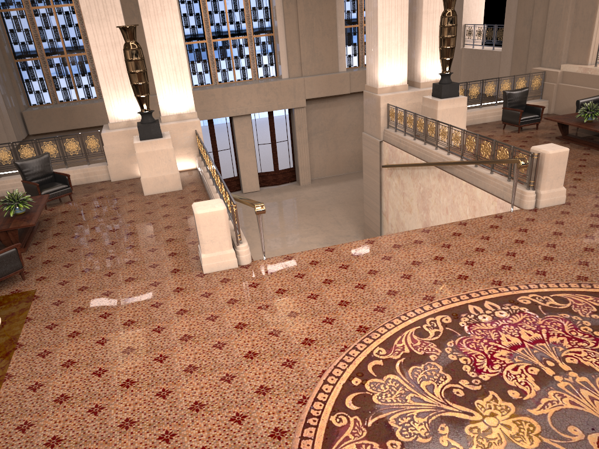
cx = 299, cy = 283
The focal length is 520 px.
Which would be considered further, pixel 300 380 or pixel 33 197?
pixel 33 197

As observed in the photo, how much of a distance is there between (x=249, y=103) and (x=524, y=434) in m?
15.3

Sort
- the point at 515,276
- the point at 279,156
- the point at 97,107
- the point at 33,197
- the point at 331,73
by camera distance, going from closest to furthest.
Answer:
1. the point at 515,276
2. the point at 33,197
3. the point at 97,107
4. the point at 331,73
5. the point at 279,156

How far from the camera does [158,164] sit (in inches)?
368

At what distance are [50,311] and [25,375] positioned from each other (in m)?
1.21

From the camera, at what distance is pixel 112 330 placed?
548 centimetres

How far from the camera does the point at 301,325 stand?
526 centimetres

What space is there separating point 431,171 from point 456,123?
5.15 ft

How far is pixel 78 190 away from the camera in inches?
400

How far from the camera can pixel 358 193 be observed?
57.9 feet

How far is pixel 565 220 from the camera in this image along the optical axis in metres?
7.02

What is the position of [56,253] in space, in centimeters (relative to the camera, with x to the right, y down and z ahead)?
(-351, -44, 744)

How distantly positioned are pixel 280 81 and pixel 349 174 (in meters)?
4.43

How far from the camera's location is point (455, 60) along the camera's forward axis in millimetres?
16896

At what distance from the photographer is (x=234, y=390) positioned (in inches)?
175

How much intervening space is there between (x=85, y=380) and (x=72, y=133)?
1414 cm

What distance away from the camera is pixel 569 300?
17.3 ft

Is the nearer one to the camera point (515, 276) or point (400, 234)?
point (515, 276)

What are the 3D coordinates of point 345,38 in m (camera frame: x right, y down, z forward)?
(1.59, -8.51, 17.87)

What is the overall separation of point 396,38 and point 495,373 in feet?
29.6

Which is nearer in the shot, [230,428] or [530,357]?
[230,428]

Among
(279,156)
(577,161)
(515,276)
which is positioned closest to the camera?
(515,276)

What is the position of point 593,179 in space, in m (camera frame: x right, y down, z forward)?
(4.76, -1.68, 8.34)
